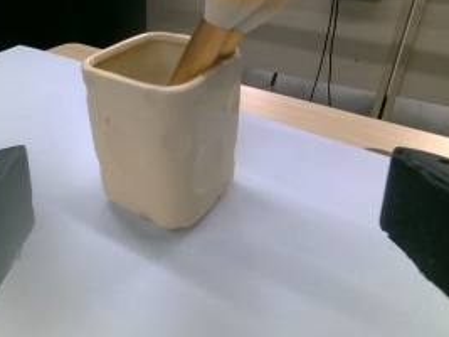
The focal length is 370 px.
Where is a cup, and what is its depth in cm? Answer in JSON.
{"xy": [163, 127], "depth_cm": 19.9}
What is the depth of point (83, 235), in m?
0.248
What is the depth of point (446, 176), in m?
0.074
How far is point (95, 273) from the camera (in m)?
0.221
